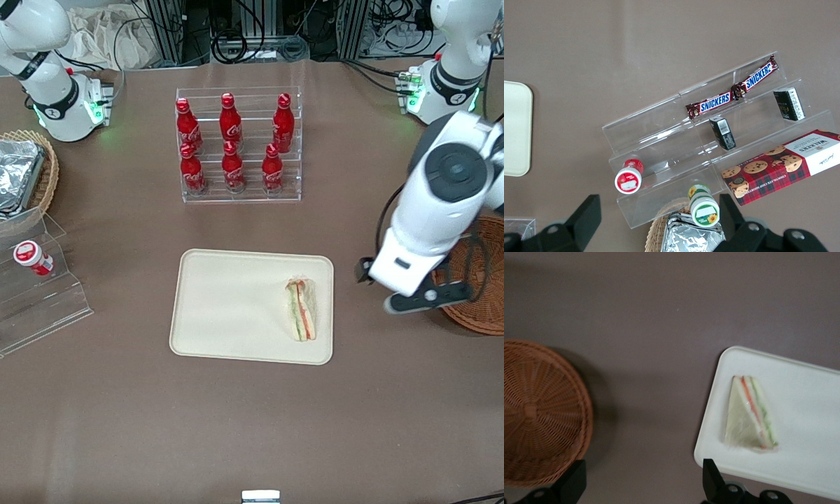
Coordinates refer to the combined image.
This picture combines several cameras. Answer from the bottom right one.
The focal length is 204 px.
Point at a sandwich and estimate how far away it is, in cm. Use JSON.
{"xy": [751, 415], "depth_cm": 42.7}
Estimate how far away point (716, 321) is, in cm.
41.1
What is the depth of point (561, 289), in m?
0.412
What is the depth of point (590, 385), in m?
0.432
